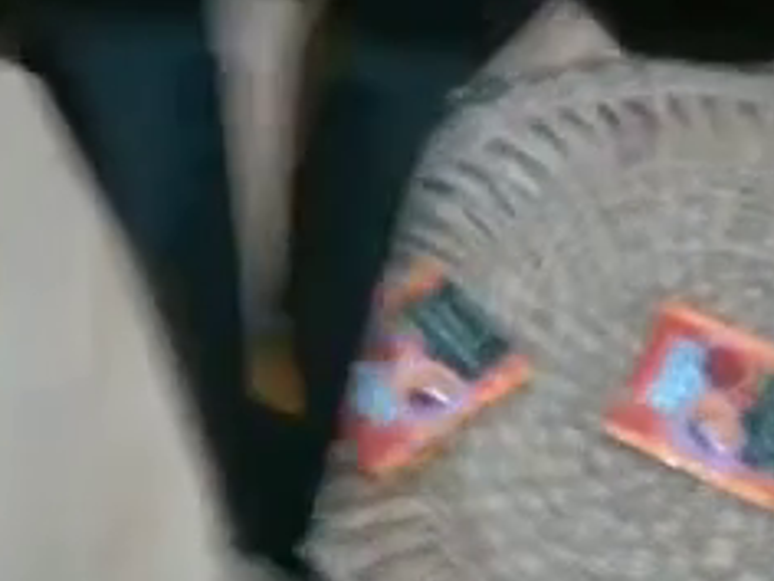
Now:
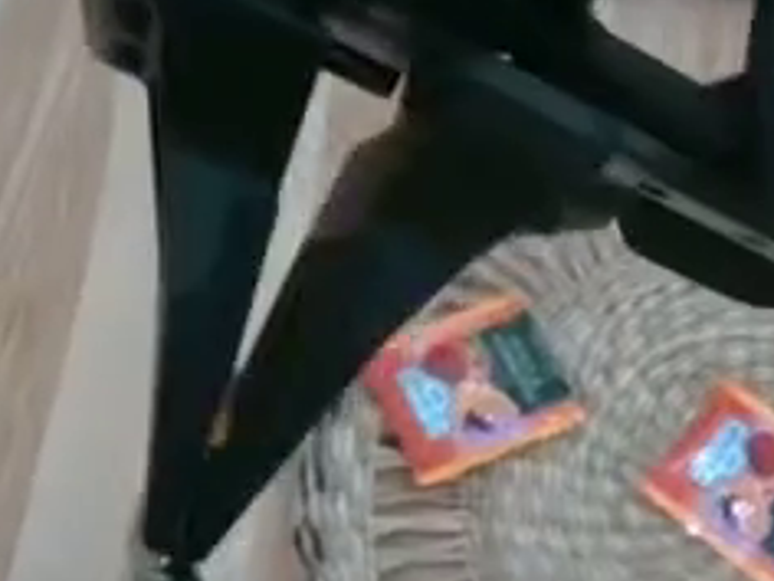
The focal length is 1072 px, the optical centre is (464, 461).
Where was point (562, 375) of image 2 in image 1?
[499, 333]
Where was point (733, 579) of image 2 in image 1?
[718, 500]
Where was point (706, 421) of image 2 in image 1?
[655, 348]
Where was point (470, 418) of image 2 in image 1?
[414, 396]
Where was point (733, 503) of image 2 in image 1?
[700, 424]
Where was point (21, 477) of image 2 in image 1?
out of view
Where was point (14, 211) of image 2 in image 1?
out of view
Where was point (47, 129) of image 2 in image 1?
out of view
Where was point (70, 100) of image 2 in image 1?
out of view
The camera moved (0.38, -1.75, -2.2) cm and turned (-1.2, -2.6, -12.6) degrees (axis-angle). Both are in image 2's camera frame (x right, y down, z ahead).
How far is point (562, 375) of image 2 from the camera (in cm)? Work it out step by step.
Match in image 1: (499, 333)
Lens distortion: small
With the camera's turn undone = (499, 333) rotated by (1.2, 2.6, 12.6) degrees = (577, 326)
Disparity in y = 326 - 375 = -49 px
Pixels from centre = 326 - 461 = -135 px
Depth = (focal length * move down - pixels from centre * move ahead) / disparity = (1072 * (-1.75) - (-135) * (-2.2)) / (-49) = (-1876 - 297) / (-49) = -2173 / (-49) = 44.3 cm
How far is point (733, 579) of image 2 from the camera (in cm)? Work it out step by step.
Match in image 1: (718, 500)
Lens distortion: small
With the camera's turn undone = (718, 500) rotated by (1.2, 2.6, 12.6) degrees = (757, 538)
Disparity in y = 538 - 579 = -41 px
Pixels from centre = 538 - 461 = 77 px
Depth = (focal length * move down - pixels from centre * move ahead) / disparity = (1072 * (-1.75) - 77 * (-2.2)) / (-41) = (-1876 - (-169.4)) / (-41) = -1706.6 / (-41) = 41.6 cm
